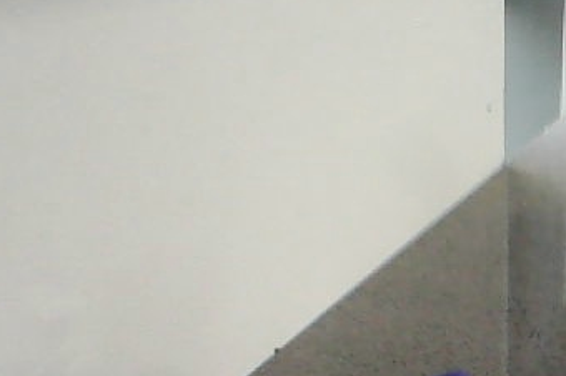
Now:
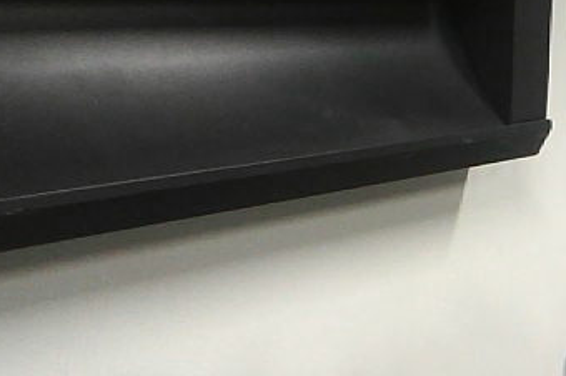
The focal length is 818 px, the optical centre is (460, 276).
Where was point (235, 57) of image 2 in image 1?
out of view
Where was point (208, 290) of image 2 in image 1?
out of view
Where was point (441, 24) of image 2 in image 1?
out of view
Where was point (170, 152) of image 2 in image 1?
out of view
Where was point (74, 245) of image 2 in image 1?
out of view
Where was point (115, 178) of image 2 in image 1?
out of view
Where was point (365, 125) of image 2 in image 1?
out of view
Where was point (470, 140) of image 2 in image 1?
out of view
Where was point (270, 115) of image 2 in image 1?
out of view
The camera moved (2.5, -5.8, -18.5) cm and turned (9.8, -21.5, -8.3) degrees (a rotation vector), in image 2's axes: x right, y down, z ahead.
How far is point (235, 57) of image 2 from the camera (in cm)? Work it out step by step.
In image 1: out of view, so can't triangulate
Estimated depth ≈ 41.2 cm
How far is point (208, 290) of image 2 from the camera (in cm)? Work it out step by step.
In image 1: out of view, so can't triangulate
Estimated depth ≈ 46.4 cm
